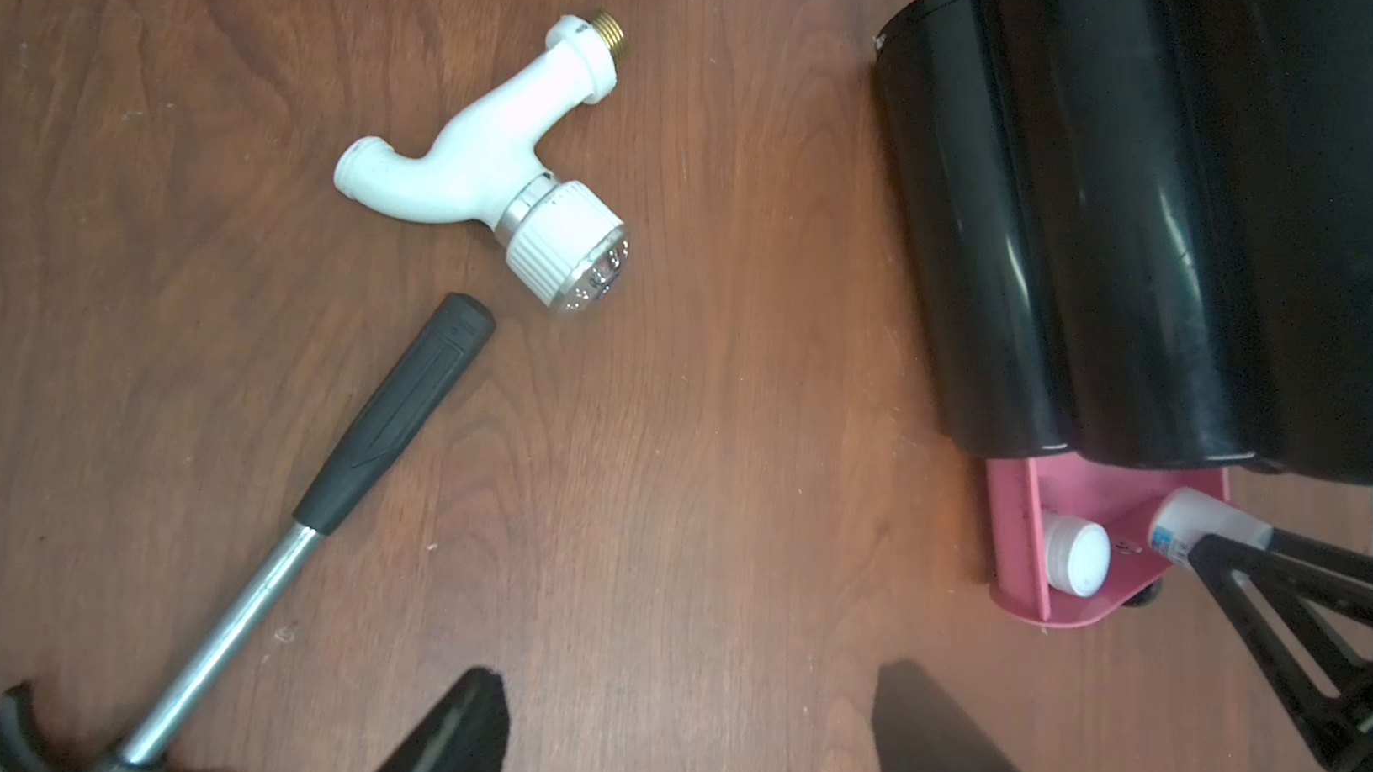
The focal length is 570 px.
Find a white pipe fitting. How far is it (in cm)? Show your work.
Position in the image: (481, 176)
Opposite edges: (474, 101), (594, 300)
Span in the image = √((594 − 474)² + (300 − 101)²) = 232 px
Actual span ≈ 7.3 cm
Depth = focal length × actual span ÷ span in the image = 570 × 7.3 ÷ 232 = 17.9 cm
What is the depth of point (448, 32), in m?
0.201
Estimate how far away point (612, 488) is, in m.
0.216
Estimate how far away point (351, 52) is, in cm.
18.8
